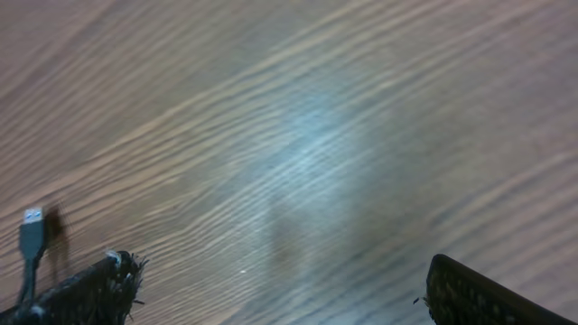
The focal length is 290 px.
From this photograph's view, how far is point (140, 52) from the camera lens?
0.249 m

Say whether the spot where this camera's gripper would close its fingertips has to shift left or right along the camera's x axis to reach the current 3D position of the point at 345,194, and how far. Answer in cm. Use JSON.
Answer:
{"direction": "right", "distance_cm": 4.2}

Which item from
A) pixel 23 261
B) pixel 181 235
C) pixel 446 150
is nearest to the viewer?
pixel 446 150

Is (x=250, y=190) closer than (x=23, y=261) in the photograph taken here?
Yes

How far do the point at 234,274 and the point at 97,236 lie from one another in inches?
4.79

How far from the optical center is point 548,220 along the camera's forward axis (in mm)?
186

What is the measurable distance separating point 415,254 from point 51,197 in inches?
11.70

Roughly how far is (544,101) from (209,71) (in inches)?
9.40

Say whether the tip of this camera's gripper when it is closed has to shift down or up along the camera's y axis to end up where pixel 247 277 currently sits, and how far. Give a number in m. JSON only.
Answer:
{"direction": "down", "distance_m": 0.051}

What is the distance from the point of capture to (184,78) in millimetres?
239

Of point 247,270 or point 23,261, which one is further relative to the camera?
point 23,261

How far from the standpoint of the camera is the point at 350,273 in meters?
0.204

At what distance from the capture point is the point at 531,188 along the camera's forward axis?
190 mm

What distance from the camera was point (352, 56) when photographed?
217mm

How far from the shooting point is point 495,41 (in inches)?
7.94

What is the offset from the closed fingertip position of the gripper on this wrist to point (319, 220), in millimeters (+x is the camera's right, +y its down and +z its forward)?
(24, 8, 116)

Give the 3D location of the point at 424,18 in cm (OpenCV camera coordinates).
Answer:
(10.0, -10.3, 21.1)

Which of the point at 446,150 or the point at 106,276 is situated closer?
the point at 106,276

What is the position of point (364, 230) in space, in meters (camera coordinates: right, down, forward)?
(0.054, 0.049, 0.205)

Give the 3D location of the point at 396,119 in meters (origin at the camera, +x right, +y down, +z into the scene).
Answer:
(0.078, -0.029, 0.208)

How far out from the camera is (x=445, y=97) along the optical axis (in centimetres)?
20.4

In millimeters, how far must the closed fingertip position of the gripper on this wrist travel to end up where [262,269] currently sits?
129

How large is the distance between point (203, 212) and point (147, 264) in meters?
0.062

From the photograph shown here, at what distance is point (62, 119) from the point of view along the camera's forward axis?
256mm

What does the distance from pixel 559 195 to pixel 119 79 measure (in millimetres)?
337

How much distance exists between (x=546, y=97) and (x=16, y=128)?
0.423 metres

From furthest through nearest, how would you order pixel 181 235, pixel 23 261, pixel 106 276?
pixel 23 261, pixel 181 235, pixel 106 276
